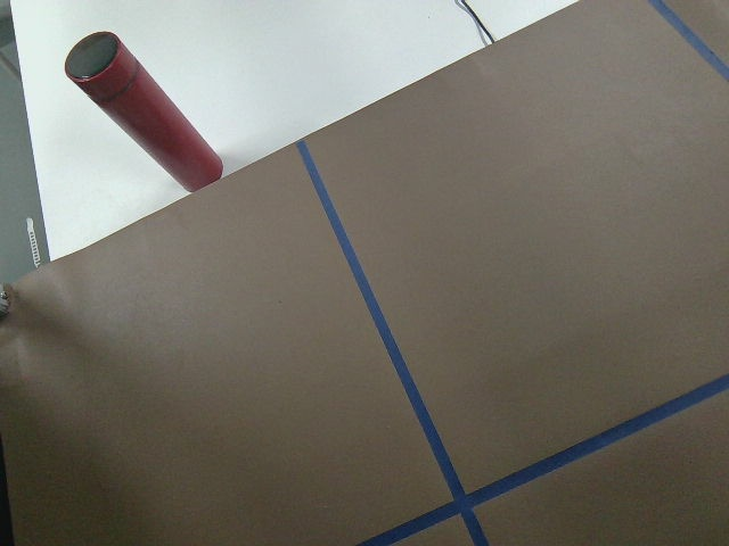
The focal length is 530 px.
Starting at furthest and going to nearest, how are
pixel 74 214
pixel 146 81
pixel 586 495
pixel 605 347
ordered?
pixel 74 214 → pixel 146 81 → pixel 605 347 → pixel 586 495

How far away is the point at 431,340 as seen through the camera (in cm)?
47.3

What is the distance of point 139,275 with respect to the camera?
0.568 m

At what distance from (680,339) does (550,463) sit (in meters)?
0.146

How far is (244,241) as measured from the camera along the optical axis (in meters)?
0.554

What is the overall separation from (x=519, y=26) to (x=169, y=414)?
640 mm

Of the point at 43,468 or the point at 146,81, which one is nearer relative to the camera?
the point at 43,468

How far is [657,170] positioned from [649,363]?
0.182 metres

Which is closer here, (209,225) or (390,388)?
(390,388)

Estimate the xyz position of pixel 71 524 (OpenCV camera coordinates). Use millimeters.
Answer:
(-270, 229, 484)

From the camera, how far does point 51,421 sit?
0.527m

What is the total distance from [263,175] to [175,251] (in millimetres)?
125

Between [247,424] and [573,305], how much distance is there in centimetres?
30.8

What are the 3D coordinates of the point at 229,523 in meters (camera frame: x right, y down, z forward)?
(-0.116, 0.213, 0.453)

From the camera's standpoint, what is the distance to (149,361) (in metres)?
0.527

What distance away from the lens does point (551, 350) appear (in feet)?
1.467

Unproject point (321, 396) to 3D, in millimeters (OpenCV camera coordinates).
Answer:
(-39, 108, 476)

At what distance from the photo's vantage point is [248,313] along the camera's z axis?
52.3 cm

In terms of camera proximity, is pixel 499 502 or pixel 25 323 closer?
pixel 499 502

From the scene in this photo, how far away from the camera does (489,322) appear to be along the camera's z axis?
0.468m

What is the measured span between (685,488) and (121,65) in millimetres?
628

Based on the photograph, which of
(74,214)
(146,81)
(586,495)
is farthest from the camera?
(74,214)

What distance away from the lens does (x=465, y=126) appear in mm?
546
